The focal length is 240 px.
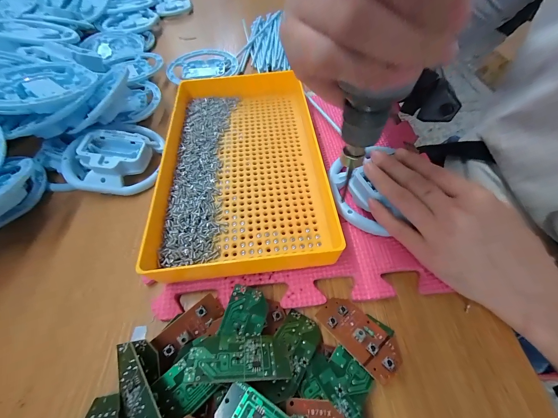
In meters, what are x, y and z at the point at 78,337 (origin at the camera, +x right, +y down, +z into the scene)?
(-0.151, 0.097, 0.182)

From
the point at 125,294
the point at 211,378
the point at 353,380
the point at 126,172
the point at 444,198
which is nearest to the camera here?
the point at 211,378

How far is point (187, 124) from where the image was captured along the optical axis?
28.0 cm

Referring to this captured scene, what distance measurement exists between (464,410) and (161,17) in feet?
2.414

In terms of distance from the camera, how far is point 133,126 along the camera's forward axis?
11.70 inches

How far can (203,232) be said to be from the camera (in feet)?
0.676

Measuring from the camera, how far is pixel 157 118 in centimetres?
32.7

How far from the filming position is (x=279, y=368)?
144 mm

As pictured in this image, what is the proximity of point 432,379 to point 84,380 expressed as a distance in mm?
242

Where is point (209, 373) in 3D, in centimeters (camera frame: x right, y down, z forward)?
(-4.0, 9.3, 13.7)

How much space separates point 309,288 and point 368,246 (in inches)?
2.55

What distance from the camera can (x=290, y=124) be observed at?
284 millimetres

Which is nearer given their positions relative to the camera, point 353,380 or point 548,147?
point 353,380

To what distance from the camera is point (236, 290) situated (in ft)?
0.591

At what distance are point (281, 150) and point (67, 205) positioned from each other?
0.762ft

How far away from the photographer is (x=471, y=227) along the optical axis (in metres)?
0.166

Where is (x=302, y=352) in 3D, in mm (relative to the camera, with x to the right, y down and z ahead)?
(16, 97, 164)

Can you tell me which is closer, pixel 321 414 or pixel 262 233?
pixel 321 414

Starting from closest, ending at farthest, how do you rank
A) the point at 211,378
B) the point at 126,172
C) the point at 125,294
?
the point at 211,378 → the point at 125,294 → the point at 126,172

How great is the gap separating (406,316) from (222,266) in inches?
5.91

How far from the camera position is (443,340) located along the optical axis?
0.182 meters

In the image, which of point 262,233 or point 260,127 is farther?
point 260,127

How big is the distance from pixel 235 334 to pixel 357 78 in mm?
162
